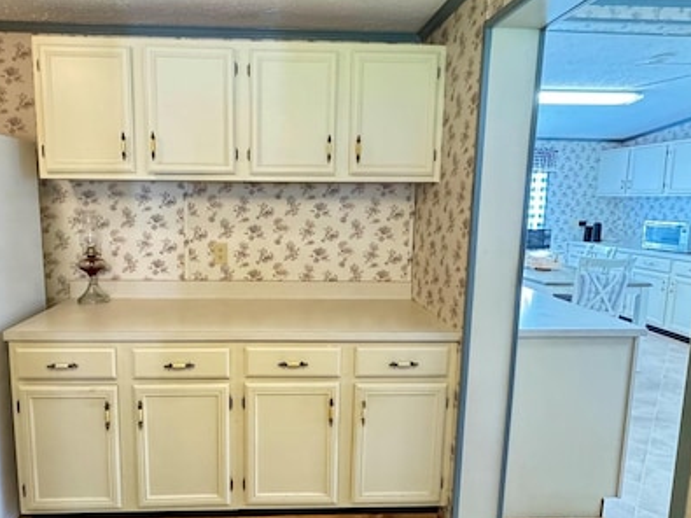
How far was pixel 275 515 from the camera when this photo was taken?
2.06m

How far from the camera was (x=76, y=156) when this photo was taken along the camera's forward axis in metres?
1.88

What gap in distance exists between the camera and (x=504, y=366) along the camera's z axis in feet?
6.48

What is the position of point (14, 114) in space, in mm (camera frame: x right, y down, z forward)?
(-1691, -737, 2076)

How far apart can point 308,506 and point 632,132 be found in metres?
6.54

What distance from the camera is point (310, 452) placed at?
6.53ft

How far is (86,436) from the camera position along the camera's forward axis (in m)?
1.79

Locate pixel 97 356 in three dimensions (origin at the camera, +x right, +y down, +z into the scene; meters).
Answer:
(-1.04, 0.41, 1.75)

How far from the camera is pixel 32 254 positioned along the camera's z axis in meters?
1.99

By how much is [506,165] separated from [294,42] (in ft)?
3.48

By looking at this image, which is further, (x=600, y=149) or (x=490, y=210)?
(x=600, y=149)

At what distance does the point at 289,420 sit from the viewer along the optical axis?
76.9 inches

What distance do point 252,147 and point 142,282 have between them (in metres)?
0.96

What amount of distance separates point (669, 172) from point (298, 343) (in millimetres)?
5710

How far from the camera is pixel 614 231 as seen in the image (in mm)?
7080

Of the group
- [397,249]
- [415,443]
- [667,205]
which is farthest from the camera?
[667,205]

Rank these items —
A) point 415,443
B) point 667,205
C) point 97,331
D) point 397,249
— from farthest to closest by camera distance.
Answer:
point 667,205 > point 397,249 > point 415,443 > point 97,331

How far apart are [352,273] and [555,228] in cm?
538

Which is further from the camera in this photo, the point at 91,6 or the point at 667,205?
the point at 667,205

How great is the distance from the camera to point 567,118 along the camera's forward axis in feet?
18.5

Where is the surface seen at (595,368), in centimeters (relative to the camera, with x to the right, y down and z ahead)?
(108, 48, 217)

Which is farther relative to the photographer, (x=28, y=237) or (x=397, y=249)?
(x=397, y=249)

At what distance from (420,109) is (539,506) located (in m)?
1.93
